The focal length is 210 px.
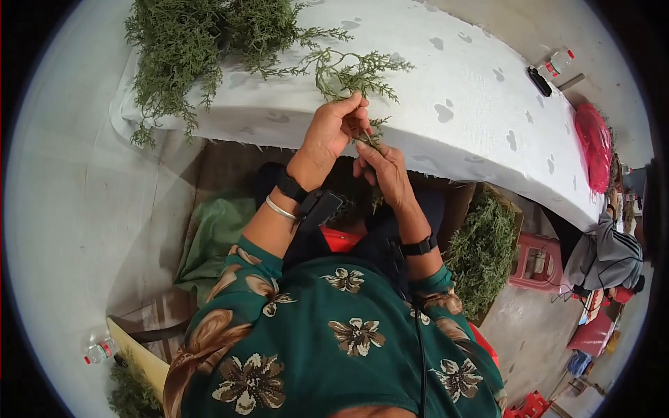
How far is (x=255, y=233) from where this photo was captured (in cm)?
31.6

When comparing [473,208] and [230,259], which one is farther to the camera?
[473,208]

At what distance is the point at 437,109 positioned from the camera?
373 millimetres

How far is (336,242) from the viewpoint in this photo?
63.0 centimetres

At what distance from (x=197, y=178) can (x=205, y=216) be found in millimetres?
517

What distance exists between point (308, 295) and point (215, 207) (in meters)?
0.701

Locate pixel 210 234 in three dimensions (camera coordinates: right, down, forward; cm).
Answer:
(-54.8, 9.5, 84.6)

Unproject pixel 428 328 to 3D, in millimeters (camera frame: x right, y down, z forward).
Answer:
(134, 162, 246)

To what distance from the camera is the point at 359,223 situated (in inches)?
30.75

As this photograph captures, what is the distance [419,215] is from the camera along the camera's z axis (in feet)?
1.019

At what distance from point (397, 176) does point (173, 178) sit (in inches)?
43.01

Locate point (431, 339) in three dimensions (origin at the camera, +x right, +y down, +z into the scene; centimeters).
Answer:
(12.8, 16.5, 22.3)

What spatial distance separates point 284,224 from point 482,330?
1.748m

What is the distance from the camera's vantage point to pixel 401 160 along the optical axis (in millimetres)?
292

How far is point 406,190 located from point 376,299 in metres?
0.165

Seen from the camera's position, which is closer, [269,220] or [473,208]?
[269,220]

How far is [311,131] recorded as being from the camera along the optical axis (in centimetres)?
28.4

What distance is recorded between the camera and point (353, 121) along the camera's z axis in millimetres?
325

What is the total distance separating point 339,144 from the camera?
11.93 inches

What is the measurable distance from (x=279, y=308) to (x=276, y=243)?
105 mm
